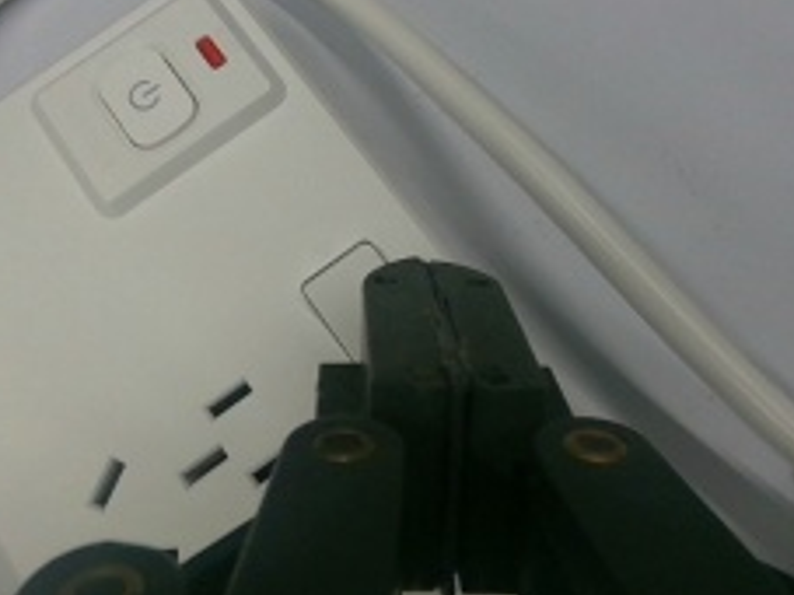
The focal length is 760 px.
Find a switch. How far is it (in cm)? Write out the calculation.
Position in the image: (141, 89)
Opposite edges: (118, 115), (176, 77)
Span in the image = sqrt((176 - 118)^2 + (115 - 77)^2) = 69 px
Physical span: about 1.2 cm
Distance = focal length * physical span / span in the image = 760 * 1.2 / 69 = 13.2 cm
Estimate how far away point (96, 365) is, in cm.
12.3
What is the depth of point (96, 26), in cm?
16.4
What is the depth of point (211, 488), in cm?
11.7
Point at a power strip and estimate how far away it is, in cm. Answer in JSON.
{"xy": [110, 257], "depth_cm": 12.6}
